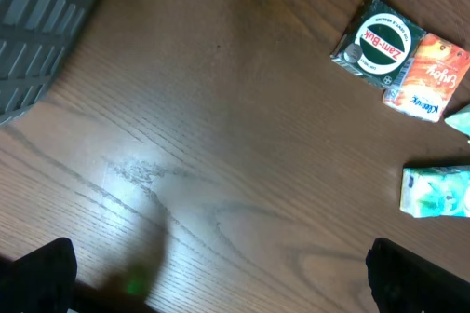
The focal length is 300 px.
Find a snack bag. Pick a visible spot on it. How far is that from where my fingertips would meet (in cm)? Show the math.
Where the fingertips would meet: pixel (215, 256), depth ≈ 9.5 cm
Snack bag: pixel (418, 96), depth ≈ 29.4 cm
Ahead = object depth - fingertip depth = 29.4 - 9.5 = 19.9 cm
Right of the fingertips ≈ 19.7 cm
Down from the fingertips ≈ -8.6 cm
Distance = √(ahead² + right² + down²) = √(19.9² + 19.7² + (-8.6)²) = 29.3 cm
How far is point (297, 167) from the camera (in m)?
0.34
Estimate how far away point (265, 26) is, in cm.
30.3
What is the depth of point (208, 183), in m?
0.34
